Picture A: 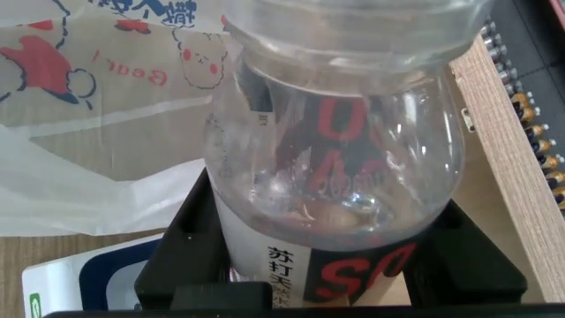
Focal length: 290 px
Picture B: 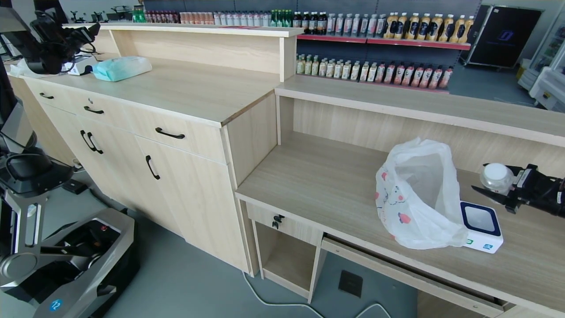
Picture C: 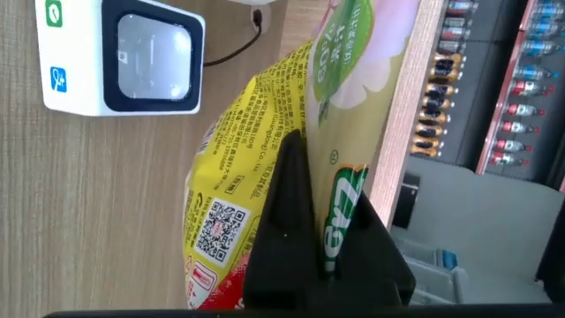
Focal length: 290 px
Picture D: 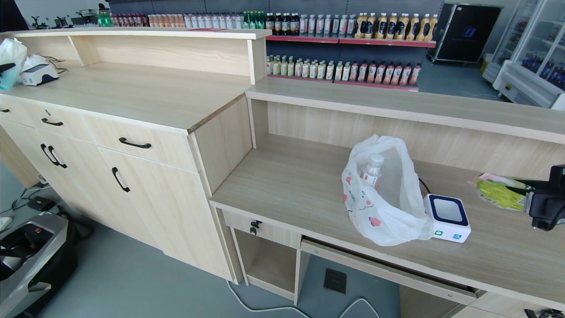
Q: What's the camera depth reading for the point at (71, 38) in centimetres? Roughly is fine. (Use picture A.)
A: around 24 cm
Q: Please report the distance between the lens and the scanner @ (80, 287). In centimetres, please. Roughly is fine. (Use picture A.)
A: around 15 cm
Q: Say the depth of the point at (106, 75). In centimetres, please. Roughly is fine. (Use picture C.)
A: around 21 cm
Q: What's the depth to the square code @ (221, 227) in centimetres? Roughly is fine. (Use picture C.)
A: around 11 cm
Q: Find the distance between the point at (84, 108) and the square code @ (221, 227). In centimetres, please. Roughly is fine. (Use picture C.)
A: around 17 cm
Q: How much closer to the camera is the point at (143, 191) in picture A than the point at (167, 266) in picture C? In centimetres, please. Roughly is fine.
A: 23 cm
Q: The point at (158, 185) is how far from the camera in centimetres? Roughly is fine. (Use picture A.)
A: around 19 cm
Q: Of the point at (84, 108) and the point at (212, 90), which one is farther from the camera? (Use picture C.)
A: the point at (212, 90)
